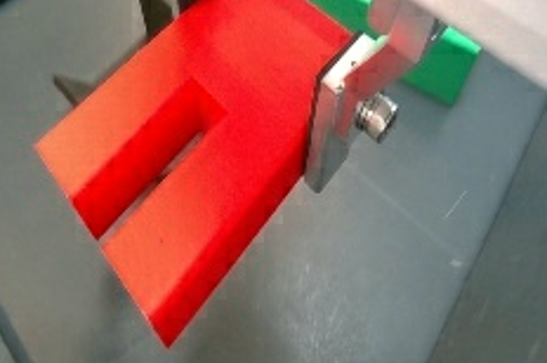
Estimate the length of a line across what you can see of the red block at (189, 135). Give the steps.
Real size ≈ 7.2 cm
Edges: (111, 75), (277, 203)
Size in the image = √((277 - 111)² + (203 - 75)²) = 210 px
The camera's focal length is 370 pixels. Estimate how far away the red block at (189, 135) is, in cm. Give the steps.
Distance from the camera = focal length · real size / size in the image = 370 · 7.2 / 210 = 12.7 cm
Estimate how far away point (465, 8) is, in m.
0.063
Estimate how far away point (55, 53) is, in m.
0.382
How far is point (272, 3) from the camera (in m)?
0.152
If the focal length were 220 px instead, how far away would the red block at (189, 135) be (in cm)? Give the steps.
Distance from the camera = focal length · real size / size in the image = 220 · 7.2 / 210 = 7.5 cm
